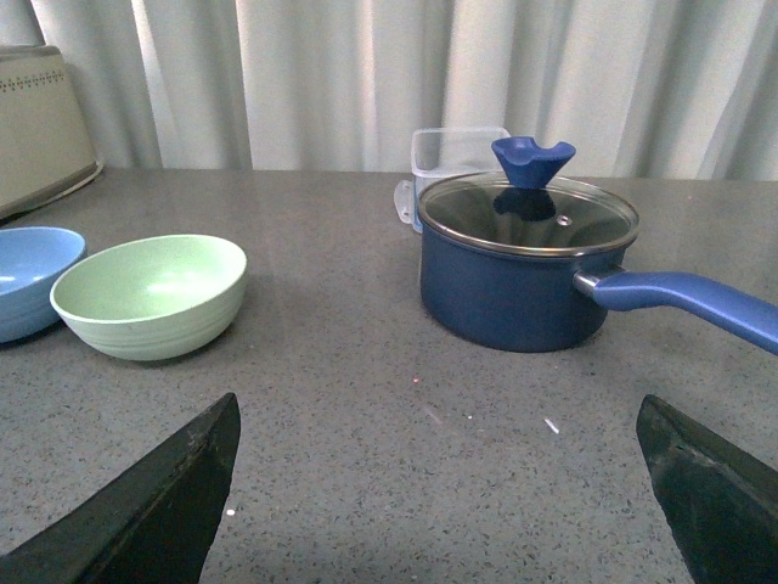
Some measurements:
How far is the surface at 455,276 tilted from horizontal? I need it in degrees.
86°
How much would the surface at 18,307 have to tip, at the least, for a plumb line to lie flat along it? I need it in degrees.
17°
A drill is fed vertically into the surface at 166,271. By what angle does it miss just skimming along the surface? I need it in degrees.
25°
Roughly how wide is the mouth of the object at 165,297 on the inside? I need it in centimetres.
12.7 cm
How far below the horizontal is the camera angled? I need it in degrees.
30°
